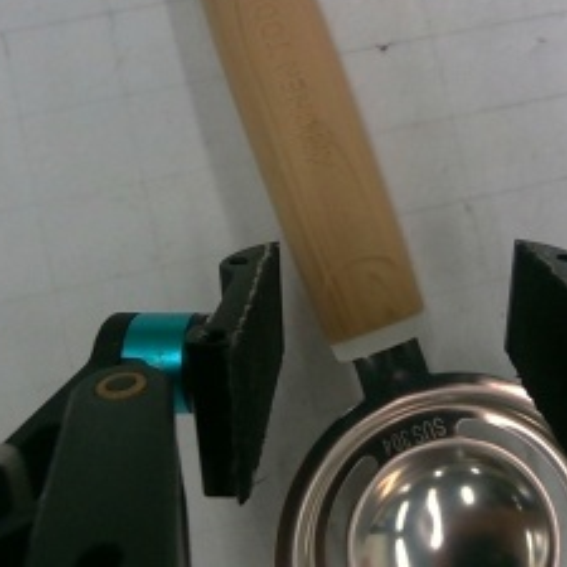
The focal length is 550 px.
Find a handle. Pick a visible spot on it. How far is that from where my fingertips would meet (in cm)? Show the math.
Where the fingertips would meet: at (382, 296), depth ≈ 11.2 cm
Handle: at (291, 89), depth ≈ 10.5 cm
Forward = object depth − fingertip depth = 10.5 − 11.2 = -0.7 cm
Right of the fingertips ≈ -1.8 cm
Down from the fingertips ≈ -4.0 cm
Straight-line distance = √(forward² + right² + down²) = √((-0.7)² + (-1.8)² + (-4.0)²) = 4.4 cm
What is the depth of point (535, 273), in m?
0.090
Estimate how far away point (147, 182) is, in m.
0.120
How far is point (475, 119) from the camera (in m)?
0.126
